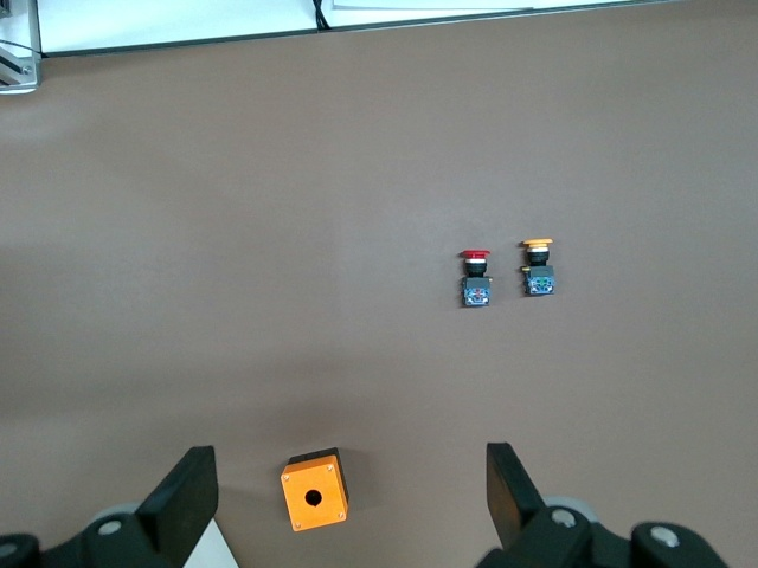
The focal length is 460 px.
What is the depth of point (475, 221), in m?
0.652
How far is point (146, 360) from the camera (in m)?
0.655
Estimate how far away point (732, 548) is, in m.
0.658
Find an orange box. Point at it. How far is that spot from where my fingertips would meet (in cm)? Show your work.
Where the fingertips would meet: pixel (351, 452), depth ≈ 16.4 cm
Orange box: pixel (314, 488), depth ≈ 59.7 cm
Forward = object depth - fingertip depth = 59.7 - 16.4 = 43.3 cm
Right of the fingertips ≈ -7.7 cm
Down from the fingertips ≈ 20.5 cm
Distance = √(forward² + right² + down²) = √(43.3² + (-7.7)² + 20.5²) = 48.5 cm
